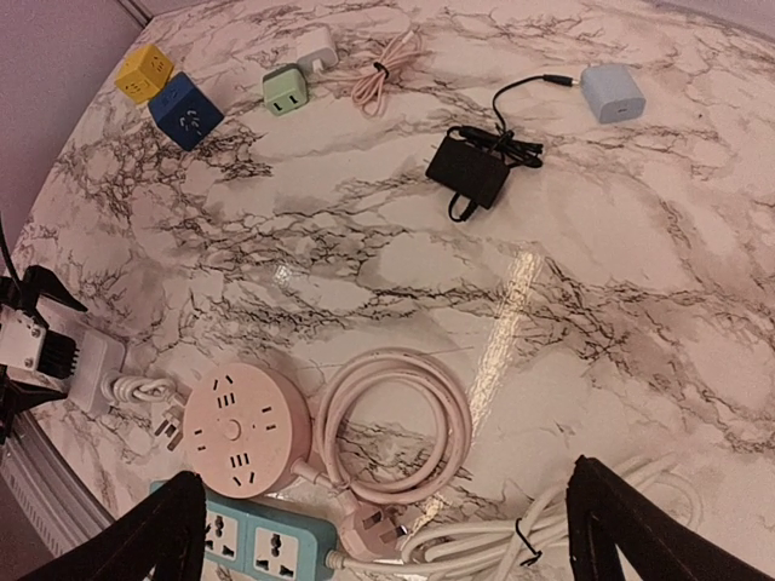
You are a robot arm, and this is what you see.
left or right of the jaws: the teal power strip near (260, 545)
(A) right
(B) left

B

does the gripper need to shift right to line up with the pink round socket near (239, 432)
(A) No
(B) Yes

A

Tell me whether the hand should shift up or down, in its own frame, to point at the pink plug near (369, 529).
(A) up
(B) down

B

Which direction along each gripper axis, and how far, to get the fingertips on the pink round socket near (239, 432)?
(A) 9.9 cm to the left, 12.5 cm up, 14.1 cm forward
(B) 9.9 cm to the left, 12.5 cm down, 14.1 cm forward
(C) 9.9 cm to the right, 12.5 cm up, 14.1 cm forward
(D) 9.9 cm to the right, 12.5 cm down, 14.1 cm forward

B

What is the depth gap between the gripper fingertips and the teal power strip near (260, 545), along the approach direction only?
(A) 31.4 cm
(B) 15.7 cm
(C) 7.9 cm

C

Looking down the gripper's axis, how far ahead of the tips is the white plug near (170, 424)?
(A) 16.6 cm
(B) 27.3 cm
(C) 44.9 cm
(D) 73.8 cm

A

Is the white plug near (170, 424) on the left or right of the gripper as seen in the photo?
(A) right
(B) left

B

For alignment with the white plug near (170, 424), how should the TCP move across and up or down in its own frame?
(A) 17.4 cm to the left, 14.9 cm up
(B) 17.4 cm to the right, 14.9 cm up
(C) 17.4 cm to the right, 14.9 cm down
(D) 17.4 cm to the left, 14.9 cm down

D

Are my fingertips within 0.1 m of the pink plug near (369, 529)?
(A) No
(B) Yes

A

